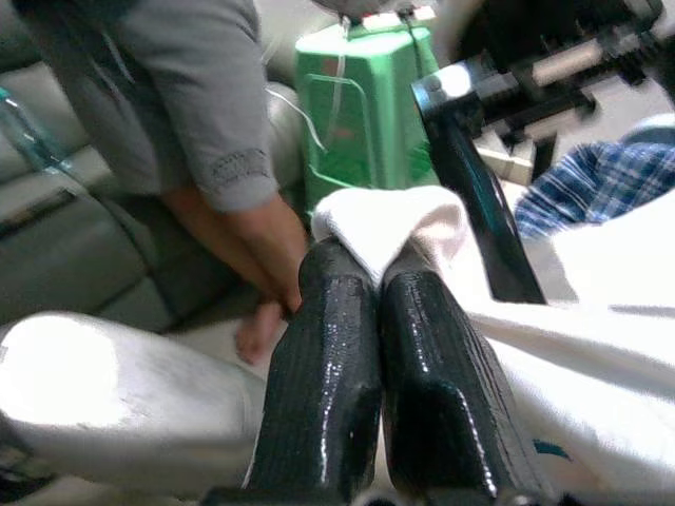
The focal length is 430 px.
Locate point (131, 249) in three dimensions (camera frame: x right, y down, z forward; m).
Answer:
(-0.489, 0.017, 0.981)

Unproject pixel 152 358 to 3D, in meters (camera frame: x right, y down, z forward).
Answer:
(-0.119, 0.074, 0.264)

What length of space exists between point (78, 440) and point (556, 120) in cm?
27.1

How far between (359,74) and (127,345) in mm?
783

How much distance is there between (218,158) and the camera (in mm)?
707

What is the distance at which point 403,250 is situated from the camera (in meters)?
0.080

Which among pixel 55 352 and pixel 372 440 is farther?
pixel 55 352

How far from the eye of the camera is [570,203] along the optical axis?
322 mm

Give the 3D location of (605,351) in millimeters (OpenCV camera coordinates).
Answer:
(54, 22, 84)

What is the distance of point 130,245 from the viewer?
97.5 cm

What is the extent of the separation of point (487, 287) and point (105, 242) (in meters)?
0.994

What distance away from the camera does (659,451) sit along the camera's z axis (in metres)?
0.073

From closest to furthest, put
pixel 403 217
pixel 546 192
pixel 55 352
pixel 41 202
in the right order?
pixel 403 217 → pixel 55 352 → pixel 546 192 → pixel 41 202

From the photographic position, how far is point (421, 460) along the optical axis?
0.202 ft

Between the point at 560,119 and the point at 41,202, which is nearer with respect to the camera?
the point at 560,119

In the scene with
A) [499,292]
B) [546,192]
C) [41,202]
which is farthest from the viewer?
[41,202]

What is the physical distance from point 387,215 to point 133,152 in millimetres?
793

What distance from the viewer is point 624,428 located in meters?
0.076

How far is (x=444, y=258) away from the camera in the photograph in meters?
0.100

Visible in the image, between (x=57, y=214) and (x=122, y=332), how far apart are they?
79.5 centimetres

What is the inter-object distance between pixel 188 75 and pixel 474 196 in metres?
0.616

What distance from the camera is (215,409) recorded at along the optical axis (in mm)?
278

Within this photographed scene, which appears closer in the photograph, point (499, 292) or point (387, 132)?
point (499, 292)
